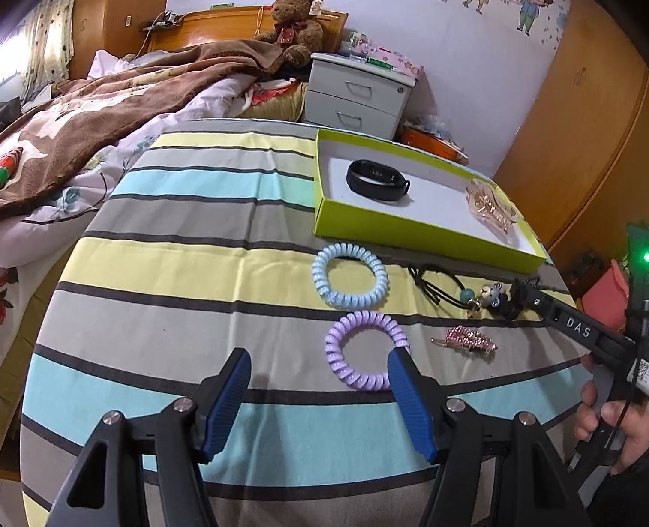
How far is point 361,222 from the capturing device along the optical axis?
0.190 m

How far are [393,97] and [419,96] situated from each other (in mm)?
461

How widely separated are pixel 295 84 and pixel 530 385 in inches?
45.18

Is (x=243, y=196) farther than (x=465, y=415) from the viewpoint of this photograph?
Yes

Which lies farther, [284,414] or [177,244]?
[177,244]

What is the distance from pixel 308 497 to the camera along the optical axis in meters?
0.088

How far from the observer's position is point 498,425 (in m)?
0.060

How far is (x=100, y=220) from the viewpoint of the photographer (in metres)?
0.163

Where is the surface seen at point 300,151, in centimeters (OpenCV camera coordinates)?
(-2.7, -13.1, 28.8)

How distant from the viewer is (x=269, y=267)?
0.171 m

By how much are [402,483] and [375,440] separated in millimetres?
31

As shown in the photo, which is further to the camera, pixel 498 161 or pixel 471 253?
pixel 498 161

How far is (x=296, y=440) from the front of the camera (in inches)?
4.21

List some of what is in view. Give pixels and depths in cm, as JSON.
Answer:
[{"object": "pink clip", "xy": [465, 338], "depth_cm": 15.7}, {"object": "purple coil", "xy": [367, 351], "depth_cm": 14.9}, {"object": "striped tablecloth", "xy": [184, 255], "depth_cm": 16.3}, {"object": "blue coil", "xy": [349, 274], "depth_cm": 18.3}]

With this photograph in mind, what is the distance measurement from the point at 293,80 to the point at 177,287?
1.072 m

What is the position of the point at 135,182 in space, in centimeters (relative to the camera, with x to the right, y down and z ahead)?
(-18.4, -8.4, 20.2)

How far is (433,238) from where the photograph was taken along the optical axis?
0.667 ft

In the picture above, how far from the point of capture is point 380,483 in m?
0.098
